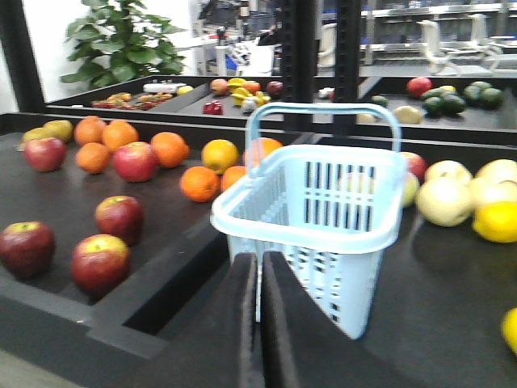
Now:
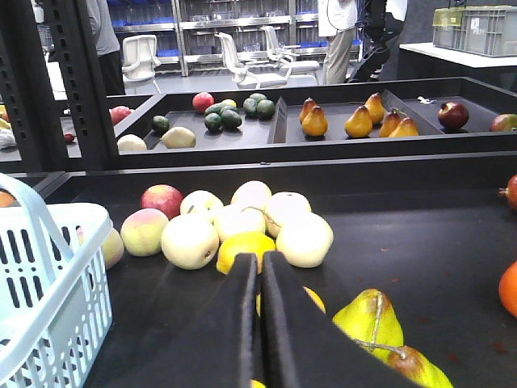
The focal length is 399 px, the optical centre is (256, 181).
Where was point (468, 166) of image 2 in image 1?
out of view
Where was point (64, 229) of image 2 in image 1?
[358, 168]
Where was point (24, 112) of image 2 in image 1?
[295, 80]
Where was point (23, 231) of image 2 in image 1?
[326, 165]
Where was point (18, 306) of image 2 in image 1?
[308, 222]
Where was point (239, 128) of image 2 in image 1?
[460, 114]
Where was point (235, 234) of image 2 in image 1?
[494, 202]
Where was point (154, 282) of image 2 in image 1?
[409, 229]
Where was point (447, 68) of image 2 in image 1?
out of view
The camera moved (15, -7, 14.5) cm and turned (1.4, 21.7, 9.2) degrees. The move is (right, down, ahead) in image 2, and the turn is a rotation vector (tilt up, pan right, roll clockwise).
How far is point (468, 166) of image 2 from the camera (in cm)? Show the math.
In image 1: out of view, so can't triangulate
Depth ~ 78.6 cm
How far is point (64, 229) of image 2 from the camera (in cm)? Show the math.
In image 1: (358, 168)
Lens distortion: small
Without the rotation = (358, 168) rotated by (-1.4, -21.7, -9.2) degrees = (203, 174)
Shift in x = 203 - 64 = 139 px
Pixels from centre = 203 - 256 = -53 px
Depth = (focal length * move right - pixels from centre * move ahead) / shift = (399 * 15 - (-53) * 14.5) / 139 = (5985 - (-768.5)) / 139 = 6753.5 / 139 = 48.6 cm
